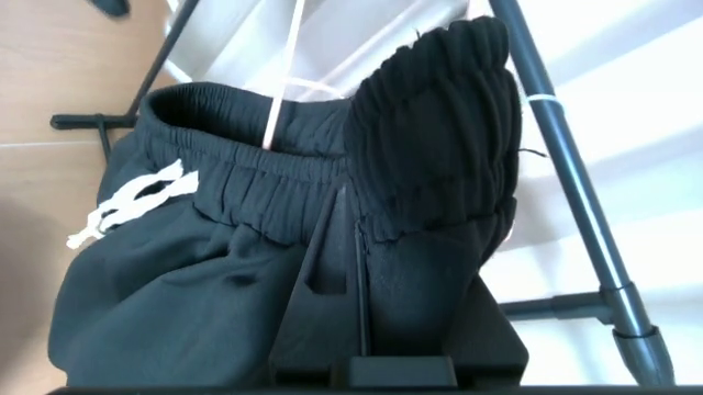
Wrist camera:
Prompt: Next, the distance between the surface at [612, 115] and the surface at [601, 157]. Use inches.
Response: 2.3 in.

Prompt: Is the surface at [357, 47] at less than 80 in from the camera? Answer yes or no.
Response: Yes.

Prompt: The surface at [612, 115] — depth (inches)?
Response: 19.2 in.

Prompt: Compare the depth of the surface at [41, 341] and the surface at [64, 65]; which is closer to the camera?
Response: The surface at [41, 341].

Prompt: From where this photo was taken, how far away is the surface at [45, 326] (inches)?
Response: 37.7 in.

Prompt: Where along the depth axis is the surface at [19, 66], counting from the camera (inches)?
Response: 42.9 in.

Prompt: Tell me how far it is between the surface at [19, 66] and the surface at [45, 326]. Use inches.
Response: 31.4 in.

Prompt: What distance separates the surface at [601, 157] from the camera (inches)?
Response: 20.0 in.

